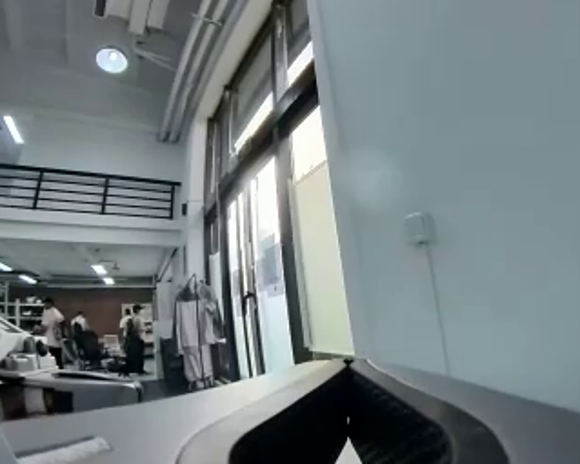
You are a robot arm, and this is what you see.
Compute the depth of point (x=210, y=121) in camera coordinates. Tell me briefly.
By my estimate, point (x=210, y=121) is 5.27 meters from the camera.
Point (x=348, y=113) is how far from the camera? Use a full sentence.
From where the picture was taken, point (x=348, y=113) is about 1.12 meters away.
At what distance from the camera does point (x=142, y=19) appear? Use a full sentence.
In this image, the depth of point (x=142, y=19) is roughly 3.73 meters.
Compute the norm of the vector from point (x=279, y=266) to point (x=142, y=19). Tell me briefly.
distance from point (x=279, y=266) to point (x=142, y=19) is roughly 4.72 meters
